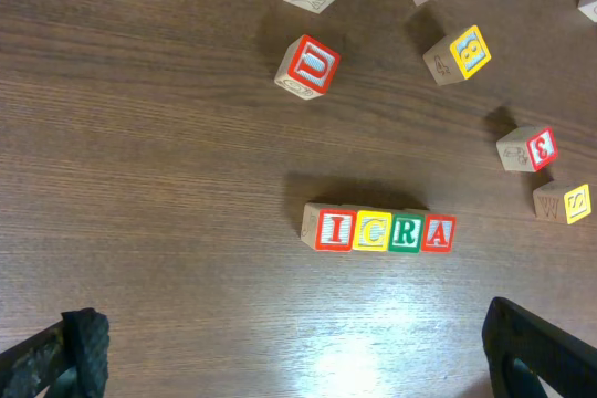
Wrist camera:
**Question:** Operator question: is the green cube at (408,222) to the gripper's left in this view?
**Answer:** No.

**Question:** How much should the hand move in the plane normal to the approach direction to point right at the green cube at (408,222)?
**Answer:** 3.8 in to the right / 2.6 in down.

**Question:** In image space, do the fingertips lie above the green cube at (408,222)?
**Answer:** No.

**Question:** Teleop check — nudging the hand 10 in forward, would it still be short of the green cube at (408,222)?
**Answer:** No.

